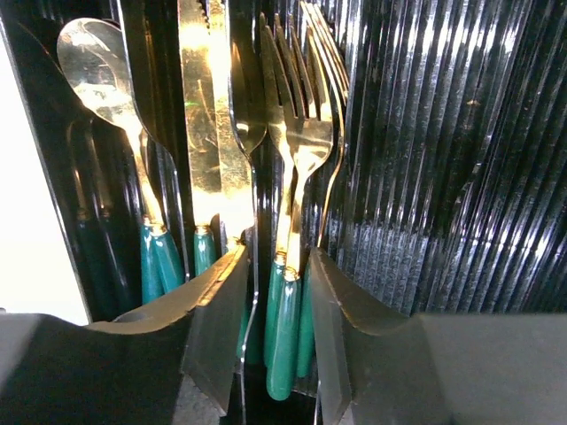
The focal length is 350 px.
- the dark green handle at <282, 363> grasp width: 1.2 cm.
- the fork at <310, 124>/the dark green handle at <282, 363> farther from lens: The dark green handle.
